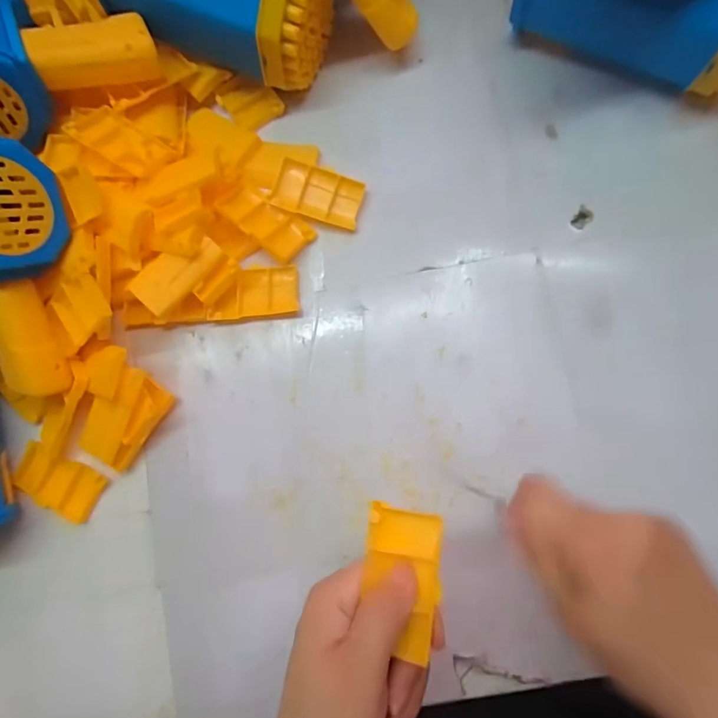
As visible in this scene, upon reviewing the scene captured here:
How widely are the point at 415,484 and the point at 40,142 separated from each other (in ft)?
1.135

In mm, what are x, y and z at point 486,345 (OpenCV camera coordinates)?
(86, -9, 304)

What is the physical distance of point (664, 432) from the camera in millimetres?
283

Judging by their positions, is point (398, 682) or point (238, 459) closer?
point (398, 682)

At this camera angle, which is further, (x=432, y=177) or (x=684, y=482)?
(x=432, y=177)

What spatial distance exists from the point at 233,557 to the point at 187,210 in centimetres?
23.6

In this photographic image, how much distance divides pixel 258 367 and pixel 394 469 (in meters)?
0.119

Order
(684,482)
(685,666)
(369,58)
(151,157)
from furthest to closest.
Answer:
(369,58) → (151,157) → (684,482) → (685,666)

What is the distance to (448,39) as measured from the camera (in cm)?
33.9

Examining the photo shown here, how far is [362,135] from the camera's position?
342mm

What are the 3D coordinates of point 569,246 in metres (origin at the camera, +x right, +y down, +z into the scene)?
(0.141, -0.075, 0.302)

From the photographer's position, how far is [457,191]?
32.5 cm

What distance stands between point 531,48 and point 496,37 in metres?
0.027

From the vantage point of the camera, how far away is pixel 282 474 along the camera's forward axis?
312 millimetres

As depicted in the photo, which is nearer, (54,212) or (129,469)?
(54,212)

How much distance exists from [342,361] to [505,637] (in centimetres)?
20.2

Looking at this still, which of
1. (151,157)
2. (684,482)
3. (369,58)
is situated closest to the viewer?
(684,482)

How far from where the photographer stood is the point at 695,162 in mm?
302

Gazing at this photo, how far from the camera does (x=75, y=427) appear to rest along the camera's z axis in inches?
12.30

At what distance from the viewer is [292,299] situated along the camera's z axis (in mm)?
321

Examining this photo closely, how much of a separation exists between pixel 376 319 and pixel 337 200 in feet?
0.297

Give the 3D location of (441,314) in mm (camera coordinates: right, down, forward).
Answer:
(56, -30, 309)

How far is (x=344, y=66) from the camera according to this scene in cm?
34.6
